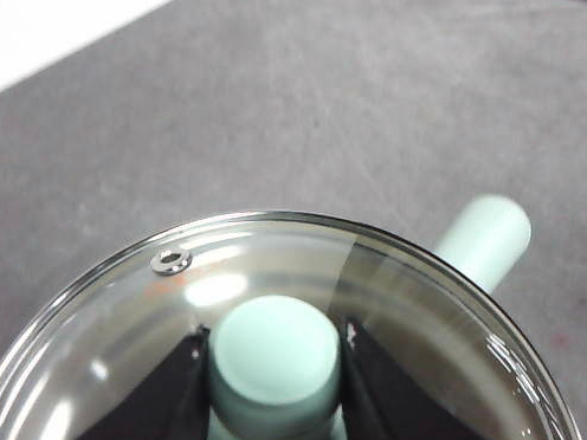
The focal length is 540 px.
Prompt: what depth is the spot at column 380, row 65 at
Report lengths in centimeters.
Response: Roughly 54.2 cm

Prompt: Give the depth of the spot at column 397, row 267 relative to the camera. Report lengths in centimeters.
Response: Roughly 16.9 cm

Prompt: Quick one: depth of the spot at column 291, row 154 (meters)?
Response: Roughly 0.451 m

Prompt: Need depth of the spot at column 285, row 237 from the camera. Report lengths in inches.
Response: Roughly 7.0 in

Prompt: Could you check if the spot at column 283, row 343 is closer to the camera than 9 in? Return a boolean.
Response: True

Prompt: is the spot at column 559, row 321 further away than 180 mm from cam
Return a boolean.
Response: True

